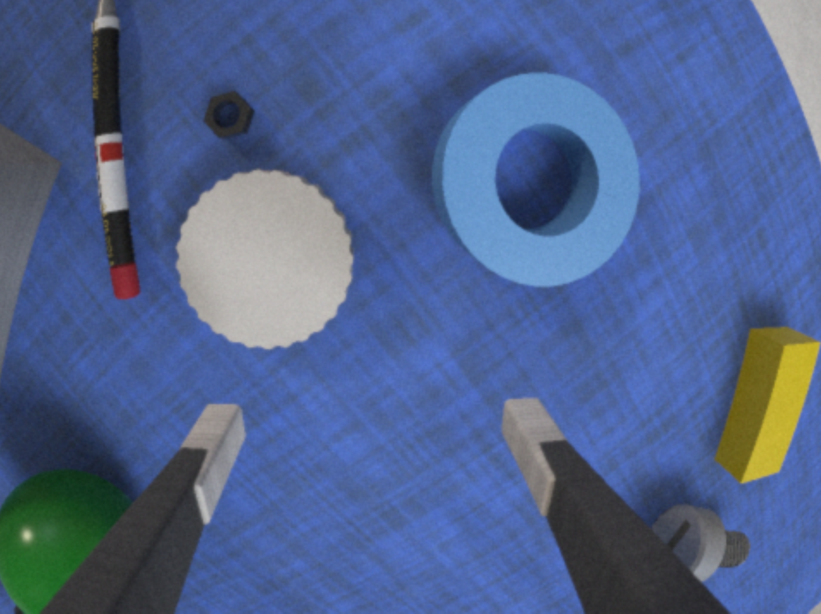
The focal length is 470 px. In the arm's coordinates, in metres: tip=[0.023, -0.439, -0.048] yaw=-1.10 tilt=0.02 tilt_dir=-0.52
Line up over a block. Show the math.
Block: at (766, 401)
Where the gripper would land: (369, 351)
Error right in the image ≈ 0.162 m
Error up in the image ≈ -0.024 m
Image right, in the arm's axes = (cos(yaw), sin(yaw)) = (cos(-1.10), sin(-1.10)) = (0.454, -0.891)
Image up, in the arm's axes = (-sin(yaw), cos(yaw)) = (0.891, 0.454)
Move = error right · image right + error up · image up = 0.162 · (0.454, -0.891) + (-0.024) · (0.891, 0.454) = (0.052, -0.155) m
Goal = tip + move = (0.023, -0.439) + (0.052, -0.155) = (0.075, -0.594) m
Distance to move = √(0.052² + (-0.155)²) = 0.163 m
Already lined up (within 0.02 m)? 0.163 ≥ 0.02, so no
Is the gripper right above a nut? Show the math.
Nut: at (217, 110)
Where the gripper would land: (369, 351)
Error right in the image ≈ -0.045 m
Error up in the image ≈ 0.079 m
Image right, in the arm's axes = (cos(yaw), sin(yaw)) = (cos(-1.10), sin(-1.10)) = (0.454, -0.891)
Image up, in the arm's axes = (-sin(yaw), cos(yaw)) = (0.891, 0.454)
Move = error right · image right + error up · image up = -0.045 · (0.454, -0.891) + 0.079 · (0.891, 0.454) = (0.050, 0.076) m
Goal = tip + move = (0.023, -0.439) + (0.050, 0.076) = (0.073, -0.363) m
Distance to move = √(0.050² + 0.076²) = 0.091 m
Lined up (within 0.02 m)? 0.091 ≥ 0.02, so no
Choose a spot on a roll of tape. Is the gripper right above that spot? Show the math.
Roll of tape: at (591, 169)
Where the gripper would land: (369, 351)
Error right in the image ≈ 0.065 m
Error up in the image ≈ 0.060 m
Image right, in the arm's axes = (cos(yaw), sin(yaw)) = (cos(-1.10), sin(-1.10)) = (0.454, -0.891)
Image up, in the arm's axes = (-sin(yaw), cos(yaw)) = (0.891, 0.454)
Move = error right · image right + error up · image up = 0.065 · (0.454, -0.891) + 0.060 · (0.891, 0.454) = (0.083, -0.031) m
Goal = tip + move = (0.023, -0.439) + (0.083, -0.031) = (0.106, -0.470) m
Distance to move = √(0.083² + (-0.031)²) = 0.089 m
Lined up (within 0.02 m)? 0.089 ≥ 0.02, so no
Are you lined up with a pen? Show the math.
Pen: at (111, 150)
Where the gripper would land: (369, 351)
Error right in the image ≈ -0.080 m
Error up in the image ≈ 0.070 m
Image right, in the arm's axes = (cos(yaw), sin(yaw)) = (cos(-1.10), sin(-1.10)) = (0.454, -0.891)
Image up, in the arm's axes = (-sin(yaw), cos(yaw)) = (0.891, 0.454)
Move = error right · image right + error up · image up = -0.080 · (0.454, -0.891) + 0.070 · (0.891, 0.454) = (0.026, 0.103) m
Goal = tip + move = (0.023, -0.439) + (0.026, 0.103) = (0.049, -0.336) m
Distance to move = √(0.026² + 0.103²) = 0.106 m
Lined up (within 0.02 m)? 0.106 ≥ 0.02, so no
